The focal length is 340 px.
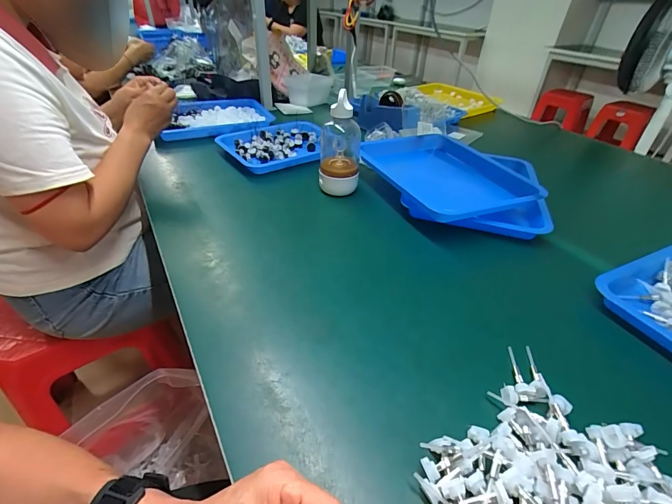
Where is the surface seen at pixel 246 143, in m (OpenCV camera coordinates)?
(-0.217, -0.264, 0.826)

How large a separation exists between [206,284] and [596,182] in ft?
4.595

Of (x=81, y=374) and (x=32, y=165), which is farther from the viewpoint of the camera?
(x=81, y=374)

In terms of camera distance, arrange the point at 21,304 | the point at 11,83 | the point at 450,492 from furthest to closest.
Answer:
the point at 21,304 > the point at 11,83 > the point at 450,492

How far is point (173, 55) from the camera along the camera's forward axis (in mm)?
1380

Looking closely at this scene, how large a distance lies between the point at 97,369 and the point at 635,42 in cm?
197.5

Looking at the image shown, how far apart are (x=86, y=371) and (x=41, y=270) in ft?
2.302

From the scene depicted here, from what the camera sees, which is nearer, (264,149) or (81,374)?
(264,149)

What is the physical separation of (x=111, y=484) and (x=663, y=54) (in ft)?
5.181

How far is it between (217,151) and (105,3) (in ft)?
1.123

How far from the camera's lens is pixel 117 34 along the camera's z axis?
551 millimetres

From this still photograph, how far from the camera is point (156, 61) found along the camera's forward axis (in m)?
1.397

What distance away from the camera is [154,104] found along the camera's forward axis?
620mm

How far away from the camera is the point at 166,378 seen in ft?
2.065

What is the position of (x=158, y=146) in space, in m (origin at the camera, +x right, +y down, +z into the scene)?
(-0.454, -0.269, 0.870)

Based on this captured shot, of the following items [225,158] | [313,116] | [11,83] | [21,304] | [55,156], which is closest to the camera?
[11,83]

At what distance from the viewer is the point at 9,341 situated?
26.65 inches

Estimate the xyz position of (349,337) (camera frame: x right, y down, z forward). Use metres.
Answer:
(0.017, 0.105, 0.418)

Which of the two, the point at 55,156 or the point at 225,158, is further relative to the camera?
the point at 225,158

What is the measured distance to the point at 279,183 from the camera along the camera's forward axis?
752mm

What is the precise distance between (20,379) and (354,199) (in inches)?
29.61

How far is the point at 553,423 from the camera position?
0.314 meters

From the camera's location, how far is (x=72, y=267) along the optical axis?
2.001 ft
